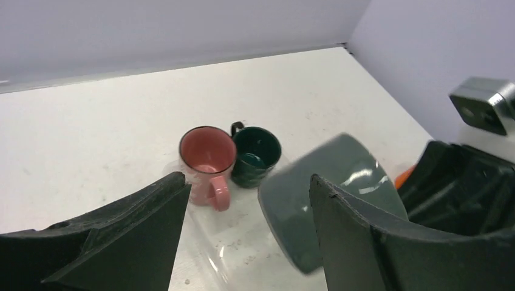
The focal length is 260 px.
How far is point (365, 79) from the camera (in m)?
0.830
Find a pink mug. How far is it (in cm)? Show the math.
Pixel: (206, 145)
Edges: (200, 204), (210, 126)
Size in the image = √((210 - 200)² + (204 - 126)²) = 79 px
True size ≈ 13.4 cm
Distance = focal length · true size / size in the image = 260 · 13.4 / 79 = 44.1 cm
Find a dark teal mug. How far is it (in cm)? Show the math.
Pixel: (258, 147)
Edges: (255, 126), (256, 186)
Size in the image = √((256 - 255)² + (186 - 126)²) = 60 px
True size ≈ 11.0 cm
Distance = focal length · true size / size in the image = 260 · 11.0 / 60 = 47.7 cm
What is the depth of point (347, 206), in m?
0.093
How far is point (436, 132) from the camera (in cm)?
78.3
